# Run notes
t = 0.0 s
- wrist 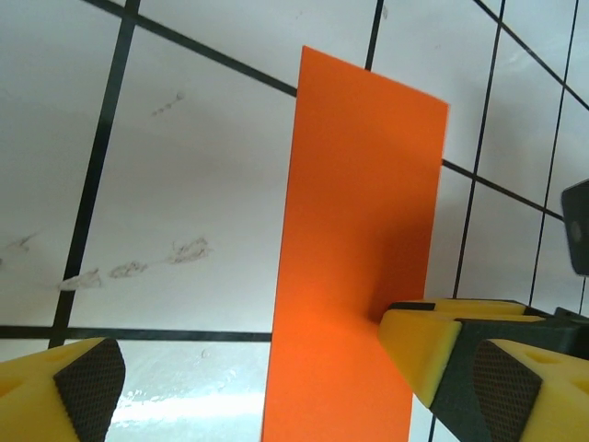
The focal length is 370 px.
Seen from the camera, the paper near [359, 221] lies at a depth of 17.2 centimetres.
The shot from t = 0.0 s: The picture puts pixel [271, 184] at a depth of 14.5 centimetres.
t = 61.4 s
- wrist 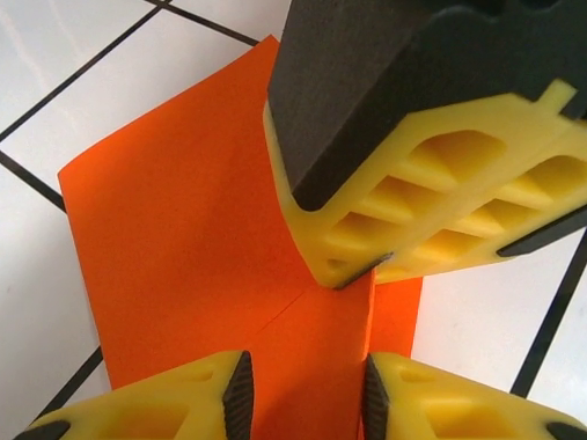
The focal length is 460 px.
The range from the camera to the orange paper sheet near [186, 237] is 14.6 centimetres.
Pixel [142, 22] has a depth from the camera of 21.1 centimetres.
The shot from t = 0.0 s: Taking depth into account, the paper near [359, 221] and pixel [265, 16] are 9.5 centimetres apart.
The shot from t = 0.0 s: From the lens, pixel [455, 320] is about 13.5 centimetres away.
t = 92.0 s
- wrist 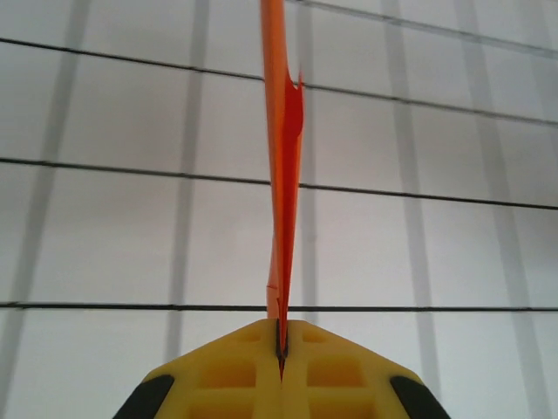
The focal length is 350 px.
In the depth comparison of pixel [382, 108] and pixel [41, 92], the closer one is pixel [41, 92].
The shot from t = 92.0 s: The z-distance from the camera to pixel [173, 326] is 24.0 centimetres.
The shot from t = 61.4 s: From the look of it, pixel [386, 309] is 12.9 centimetres from the camera.
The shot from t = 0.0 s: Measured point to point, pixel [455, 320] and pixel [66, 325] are 13.2 centimetres apart.
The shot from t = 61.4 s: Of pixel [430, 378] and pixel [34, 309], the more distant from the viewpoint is pixel [34, 309].
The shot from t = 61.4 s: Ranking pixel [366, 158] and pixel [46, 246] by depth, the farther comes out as pixel [46, 246].
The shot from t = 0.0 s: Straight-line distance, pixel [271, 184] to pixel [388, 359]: 11.4 centimetres.
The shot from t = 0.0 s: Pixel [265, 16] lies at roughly 13.9 centimetres from the camera.
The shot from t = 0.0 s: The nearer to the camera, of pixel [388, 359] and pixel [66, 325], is pixel [66, 325].
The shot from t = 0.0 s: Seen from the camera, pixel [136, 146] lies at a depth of 11.7 centimetres.
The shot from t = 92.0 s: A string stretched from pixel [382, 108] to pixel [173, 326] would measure 26.6 centimetres.
